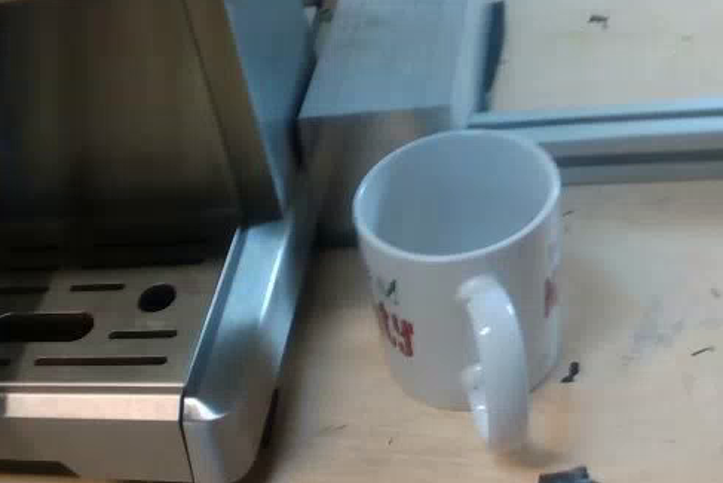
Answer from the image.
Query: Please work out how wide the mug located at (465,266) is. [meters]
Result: approximately 0.076 m
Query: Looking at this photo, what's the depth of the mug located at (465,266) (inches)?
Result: approximately 13.4 in
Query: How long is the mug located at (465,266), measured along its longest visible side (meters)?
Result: approximately 0.122 m
